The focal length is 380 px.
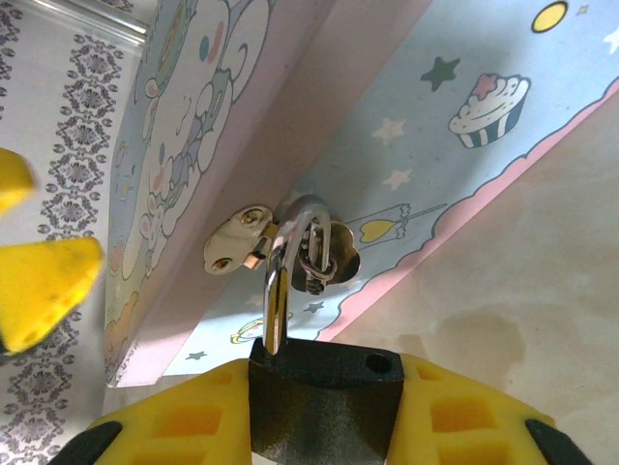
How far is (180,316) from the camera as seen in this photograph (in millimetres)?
110

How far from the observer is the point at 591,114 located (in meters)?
0.089

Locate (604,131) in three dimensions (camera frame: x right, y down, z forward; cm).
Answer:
(6.8, -2.4, 8.6)

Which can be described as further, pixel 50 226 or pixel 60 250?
pixel 50 226

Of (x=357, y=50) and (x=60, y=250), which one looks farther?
(x=60, y=250)

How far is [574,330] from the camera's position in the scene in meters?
0.085

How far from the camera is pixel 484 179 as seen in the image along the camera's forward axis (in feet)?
0.325

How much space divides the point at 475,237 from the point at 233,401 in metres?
0.078

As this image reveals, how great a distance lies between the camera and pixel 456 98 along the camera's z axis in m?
0.077

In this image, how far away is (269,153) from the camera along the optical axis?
0.077 m

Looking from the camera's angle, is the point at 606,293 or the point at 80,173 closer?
the point at 606,293

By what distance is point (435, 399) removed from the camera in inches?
2.81

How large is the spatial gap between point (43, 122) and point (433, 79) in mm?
640

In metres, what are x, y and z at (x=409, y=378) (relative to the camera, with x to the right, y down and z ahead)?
(0.021, 0.030, 0.080)

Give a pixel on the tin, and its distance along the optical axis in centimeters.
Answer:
(464,58), 7.0 centimeters

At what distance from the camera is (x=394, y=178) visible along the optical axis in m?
0.093

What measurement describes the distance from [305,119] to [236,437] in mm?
57

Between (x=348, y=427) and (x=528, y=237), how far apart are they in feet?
0.211
